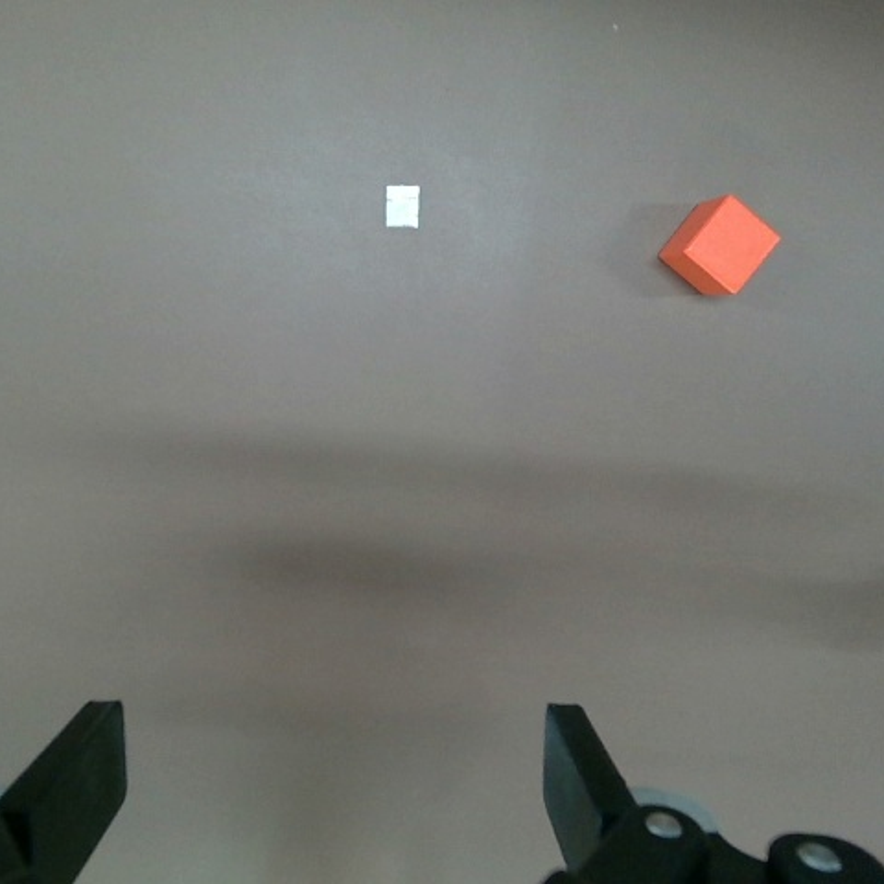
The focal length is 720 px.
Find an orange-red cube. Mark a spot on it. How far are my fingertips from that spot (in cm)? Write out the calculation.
Where the fingertips would meet: pixel (336, 719), depth: about 16.4 cm
Orange-red cube: pixel (721, 244), depth: about 48.9 cm
Ahead = object depth - fingertip depth = 48.9 - 16.4 = 32.5 cm
Right of the fingertips: about 24.4 cm
Down from the fingertips: about -20.4 cm
Distance = sqrt(ahead^2 + right^2 + down^2) = sqrt(32.5^2 + 24.4^2 + (-20.4)^2) = 45.5 cm
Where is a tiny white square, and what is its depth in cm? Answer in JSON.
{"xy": [402, 212], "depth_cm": 52.6}
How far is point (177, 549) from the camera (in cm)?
57.6
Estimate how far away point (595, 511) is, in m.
0.575
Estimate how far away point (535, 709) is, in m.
0.610
